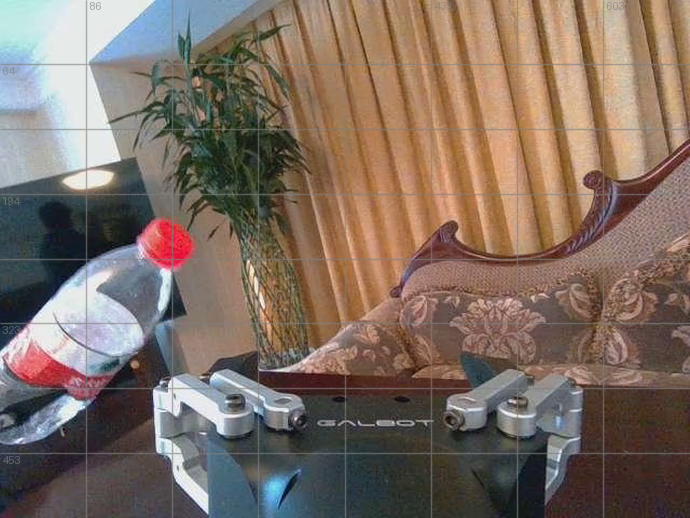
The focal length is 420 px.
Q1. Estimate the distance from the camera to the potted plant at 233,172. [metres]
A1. 2.12 metres

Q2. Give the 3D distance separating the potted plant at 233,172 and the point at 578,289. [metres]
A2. 1.61 metres

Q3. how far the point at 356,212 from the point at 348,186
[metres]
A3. 0.17 metres

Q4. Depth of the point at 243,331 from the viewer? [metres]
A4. 3.13 metres

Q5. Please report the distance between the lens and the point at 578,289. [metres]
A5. 1.40 metres

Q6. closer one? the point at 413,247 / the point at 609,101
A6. The point at 609,101

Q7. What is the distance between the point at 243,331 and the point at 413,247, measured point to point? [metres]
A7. 1.44 metres

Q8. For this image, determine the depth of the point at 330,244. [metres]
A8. 2.78 metres

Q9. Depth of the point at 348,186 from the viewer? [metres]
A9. 2.62 metres

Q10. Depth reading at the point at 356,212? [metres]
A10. 2.65 metres

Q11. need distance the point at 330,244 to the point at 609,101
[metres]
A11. 1.67 metres

